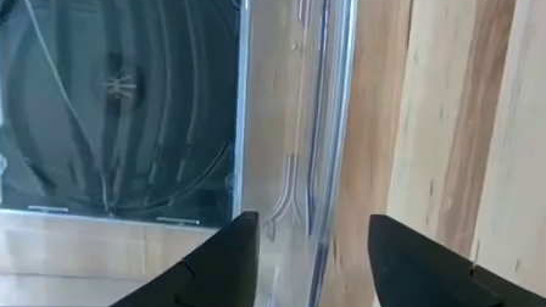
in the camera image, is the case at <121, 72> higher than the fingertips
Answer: yes
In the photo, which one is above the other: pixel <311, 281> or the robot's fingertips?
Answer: the robot's fingertips
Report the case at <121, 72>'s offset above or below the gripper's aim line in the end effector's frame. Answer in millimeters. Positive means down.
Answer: -34
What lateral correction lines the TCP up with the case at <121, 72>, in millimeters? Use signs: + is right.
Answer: -88
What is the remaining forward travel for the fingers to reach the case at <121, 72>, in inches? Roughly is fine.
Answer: 4
